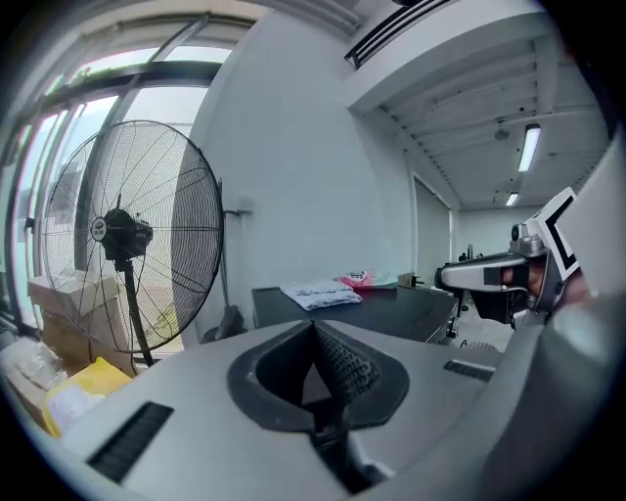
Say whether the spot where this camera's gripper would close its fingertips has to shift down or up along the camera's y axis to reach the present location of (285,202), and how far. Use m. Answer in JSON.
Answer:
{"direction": "up", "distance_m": 0.340}

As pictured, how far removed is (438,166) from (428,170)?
15.85 inches

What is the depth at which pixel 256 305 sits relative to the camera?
0.417m

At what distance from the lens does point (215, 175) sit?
67.8cm

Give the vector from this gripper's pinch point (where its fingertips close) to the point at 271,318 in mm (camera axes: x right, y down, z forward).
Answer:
(-109, 122, 231)

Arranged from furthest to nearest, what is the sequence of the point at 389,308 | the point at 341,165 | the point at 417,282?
1. the point at 417,282
2. the point at 341,165
3. the point at 389,308

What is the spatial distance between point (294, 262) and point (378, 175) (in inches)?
50.22

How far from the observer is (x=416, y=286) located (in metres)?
1.684

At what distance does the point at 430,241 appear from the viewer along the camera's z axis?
8.456 ft

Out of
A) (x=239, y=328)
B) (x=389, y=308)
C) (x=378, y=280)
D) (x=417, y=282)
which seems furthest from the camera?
(x=417, y=282)

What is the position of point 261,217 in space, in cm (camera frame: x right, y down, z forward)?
(-29.1, -17.5, 81.9)

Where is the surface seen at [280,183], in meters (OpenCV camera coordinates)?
(-0.199, -0.404, 0.871)

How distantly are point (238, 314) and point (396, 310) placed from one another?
0.741 meters

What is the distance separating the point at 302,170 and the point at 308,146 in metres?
0.226

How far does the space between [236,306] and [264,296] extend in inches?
14.64

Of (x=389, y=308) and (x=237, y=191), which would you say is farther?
(x=237, y=191)

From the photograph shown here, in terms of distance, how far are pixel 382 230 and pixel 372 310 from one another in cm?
124.9

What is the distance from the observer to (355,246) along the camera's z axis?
1.213m

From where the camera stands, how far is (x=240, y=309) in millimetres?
751

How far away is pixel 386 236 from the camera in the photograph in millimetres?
1473

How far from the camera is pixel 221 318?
696 millimetres

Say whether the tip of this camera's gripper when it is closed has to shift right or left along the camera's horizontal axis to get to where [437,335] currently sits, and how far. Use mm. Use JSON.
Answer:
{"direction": "right", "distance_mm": 259}

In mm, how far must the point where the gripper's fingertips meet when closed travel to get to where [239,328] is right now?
773

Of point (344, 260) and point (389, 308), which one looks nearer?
point (389, 308)

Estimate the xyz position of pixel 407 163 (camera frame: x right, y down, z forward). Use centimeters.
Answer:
(143.2, -126.8, 183.0)

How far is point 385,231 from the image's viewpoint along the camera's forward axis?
1.461m

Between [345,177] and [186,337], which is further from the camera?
[345,177]
